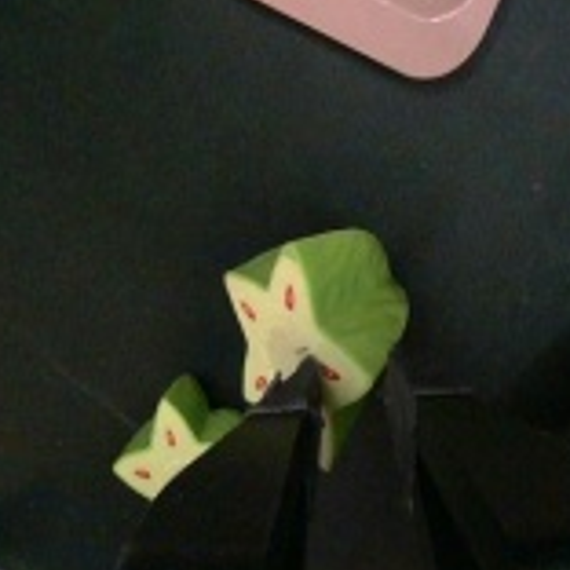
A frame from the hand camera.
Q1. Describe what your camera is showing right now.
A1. Two pieces of a star-shaped green toy fruit with pale cut faces and red seed marks lie near my black gripper, with part of a pink object at the top edge.

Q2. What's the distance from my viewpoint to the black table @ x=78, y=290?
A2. It's roughly 21.9 cm from the lens.

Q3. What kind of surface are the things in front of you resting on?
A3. They are resting on a dark, nearly black surface.

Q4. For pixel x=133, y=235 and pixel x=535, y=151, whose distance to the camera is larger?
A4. Pixel x=133, y=235.

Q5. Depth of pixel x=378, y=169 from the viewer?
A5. It's roughly 17.9 cm from the lens.

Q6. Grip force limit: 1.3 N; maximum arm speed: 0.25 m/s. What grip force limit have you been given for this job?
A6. 1.3 N

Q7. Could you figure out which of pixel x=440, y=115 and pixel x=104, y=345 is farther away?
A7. Pixel x=104, y=345, it's more distant.

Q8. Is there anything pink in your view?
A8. Yes, part of a pink object is visible at the top.

